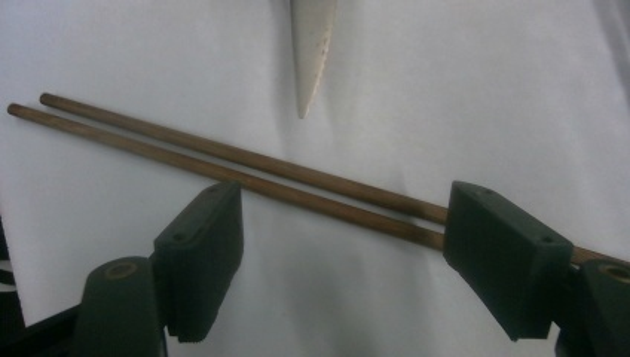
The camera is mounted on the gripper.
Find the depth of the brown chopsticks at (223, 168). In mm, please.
119 millimeters
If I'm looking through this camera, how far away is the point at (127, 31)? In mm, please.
120 millimeters
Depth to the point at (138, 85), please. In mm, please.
119 millimeters
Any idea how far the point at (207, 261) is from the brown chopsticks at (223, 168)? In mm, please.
53 millimeters
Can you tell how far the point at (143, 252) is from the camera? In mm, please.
115 millimeters
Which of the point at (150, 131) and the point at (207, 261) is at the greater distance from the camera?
The point at (150, 131)
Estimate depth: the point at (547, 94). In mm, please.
131 millimeters
